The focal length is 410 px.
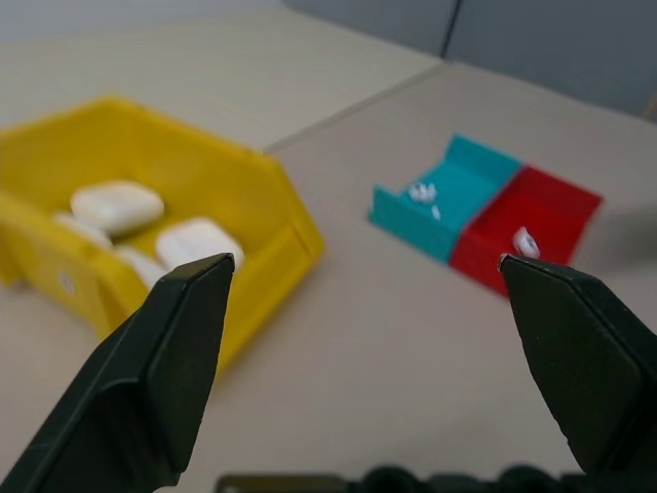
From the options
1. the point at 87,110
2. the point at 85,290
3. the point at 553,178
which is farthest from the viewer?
the point at 553,178

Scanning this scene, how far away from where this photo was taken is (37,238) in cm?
17.0

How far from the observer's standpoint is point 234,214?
0.849 feet

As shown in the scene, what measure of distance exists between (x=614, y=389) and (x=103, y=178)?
297 millimetres

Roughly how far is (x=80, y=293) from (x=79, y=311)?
0.027 meters

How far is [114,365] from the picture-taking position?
6.0cm

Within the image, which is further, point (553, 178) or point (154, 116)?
point (553, 178)

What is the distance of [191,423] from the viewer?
0.073 metres

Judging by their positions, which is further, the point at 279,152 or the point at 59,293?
the point at 279,152

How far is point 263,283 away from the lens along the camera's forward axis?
8.19 inches

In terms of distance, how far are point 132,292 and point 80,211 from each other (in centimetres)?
12.7

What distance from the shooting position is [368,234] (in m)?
0.307

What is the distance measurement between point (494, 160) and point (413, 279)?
0.176 meters

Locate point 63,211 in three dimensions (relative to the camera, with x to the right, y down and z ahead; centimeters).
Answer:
(-16.9, -2.4, 25.3)

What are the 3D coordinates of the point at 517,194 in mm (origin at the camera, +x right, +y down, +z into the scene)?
(176, -51, 372)

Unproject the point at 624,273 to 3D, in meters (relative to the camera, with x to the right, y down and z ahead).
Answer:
(0.231, 0.019, 0.311)

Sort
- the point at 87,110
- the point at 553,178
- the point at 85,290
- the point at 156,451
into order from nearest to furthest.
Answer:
the point at 156,451 < the point at 85,290 < the point at 87,110 < the point at 553,178

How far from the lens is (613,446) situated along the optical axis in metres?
0.063

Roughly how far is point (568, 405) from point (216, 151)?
21.7 centimetres

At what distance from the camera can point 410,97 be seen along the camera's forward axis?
55.0 cm

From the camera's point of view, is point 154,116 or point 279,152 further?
point 279,152

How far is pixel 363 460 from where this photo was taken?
0.591 feet

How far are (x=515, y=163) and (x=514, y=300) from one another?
315mm
